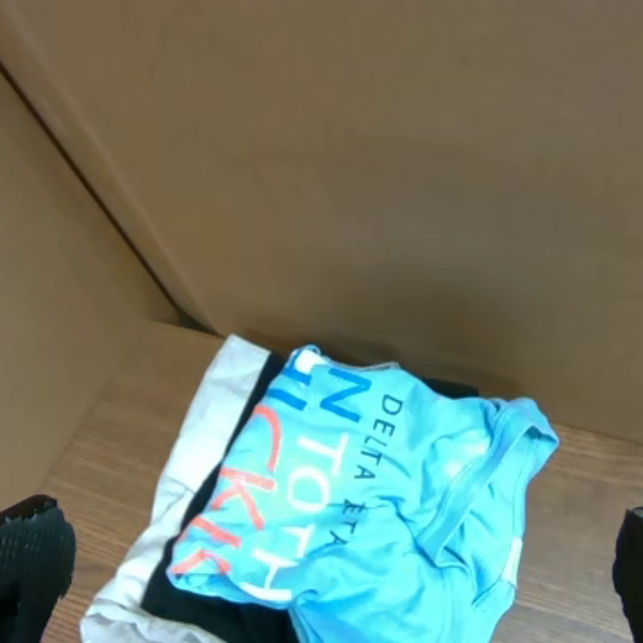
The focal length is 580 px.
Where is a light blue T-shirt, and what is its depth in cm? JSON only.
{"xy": [354, 533], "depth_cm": 37.7}
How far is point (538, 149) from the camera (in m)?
0.280
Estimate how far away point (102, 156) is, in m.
0.419
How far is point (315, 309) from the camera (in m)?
0.509
